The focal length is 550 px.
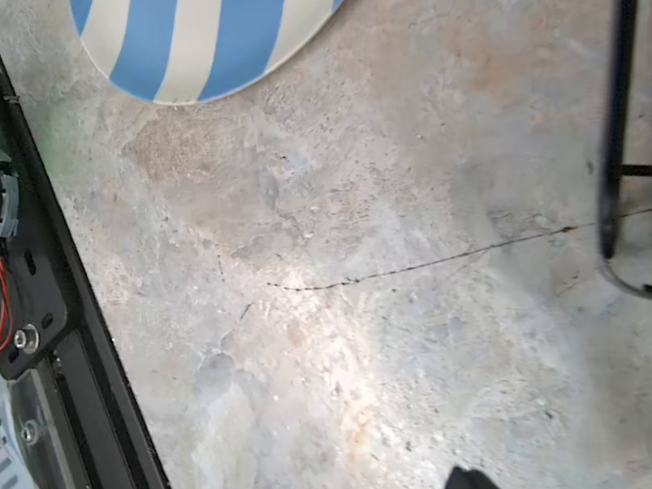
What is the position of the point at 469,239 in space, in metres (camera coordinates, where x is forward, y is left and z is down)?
(0.212, -0.049, -0.003)

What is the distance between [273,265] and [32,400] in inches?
6.79

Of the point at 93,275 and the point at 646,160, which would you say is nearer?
the point at 646,160

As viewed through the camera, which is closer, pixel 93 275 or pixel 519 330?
pixel 519 330

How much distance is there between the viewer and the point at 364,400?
22.5 centimetres

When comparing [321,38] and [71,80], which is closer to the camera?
[321,38]

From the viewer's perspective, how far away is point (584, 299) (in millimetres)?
199

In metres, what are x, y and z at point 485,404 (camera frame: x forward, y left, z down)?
(0.209, -0.051, 0.050)

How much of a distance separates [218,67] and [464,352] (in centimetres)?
15.7

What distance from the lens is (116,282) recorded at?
27.9 centimetres

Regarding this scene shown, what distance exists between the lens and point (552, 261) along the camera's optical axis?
0.663ft

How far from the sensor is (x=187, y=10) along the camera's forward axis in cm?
26.5

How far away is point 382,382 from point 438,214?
0.063 metres

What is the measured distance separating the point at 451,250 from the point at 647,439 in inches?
2.92

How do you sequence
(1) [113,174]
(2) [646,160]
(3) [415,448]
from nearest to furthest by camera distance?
(2) [646,160], (3) [415,448], (1) [113,174]

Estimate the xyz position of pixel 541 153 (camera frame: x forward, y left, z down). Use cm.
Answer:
(20.4, -7.0, -3.0)

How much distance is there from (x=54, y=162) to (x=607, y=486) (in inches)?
11.41

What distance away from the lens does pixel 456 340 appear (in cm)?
21.3

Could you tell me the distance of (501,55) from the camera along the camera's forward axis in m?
0.209

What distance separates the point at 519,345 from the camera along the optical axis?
0.674 feet

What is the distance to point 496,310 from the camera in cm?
20.8

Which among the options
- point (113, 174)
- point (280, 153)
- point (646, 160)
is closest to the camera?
point (646, 160)

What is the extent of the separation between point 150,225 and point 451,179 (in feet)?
0.477
